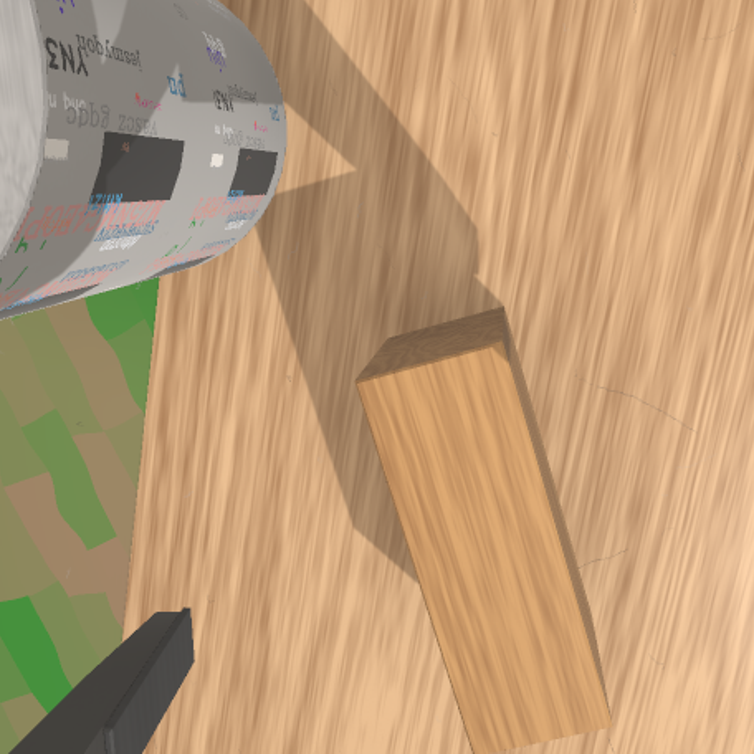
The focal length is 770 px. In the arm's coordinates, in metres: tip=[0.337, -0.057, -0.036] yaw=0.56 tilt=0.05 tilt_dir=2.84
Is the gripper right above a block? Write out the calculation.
Block: pixel (485, 531)
Going straight down, the gripper lands at: (486, 551)
Offset right in the image ≈ 0.000 m
Offset up in the image ≈ 0.005 m
Image right, in the arm's axes = (cos(yaw), sin(yaw)) = (cos(0.56), sin(0.56)) = (0.847, 0.531)
Image up, in the arm's axes = (-sin(yaw), cos(yaw)) = (-0.531, 0.847)
Move = offset right * image right + offset up * image up = 0.000 * (0.847, 0.531) + 0.005 * (-0.531, 0.847) = (-0.003, 0.004) m
Goal = tip + move = (0.337, -0.057) + (-0.003, 0.004) = (0.334, -0.053) m
Distance to move = sqrt((-0.003)^2 + 0.004^2) = 0.005 m
Lined up (within 0.02 m)? 0.005 < 0.02, so yes
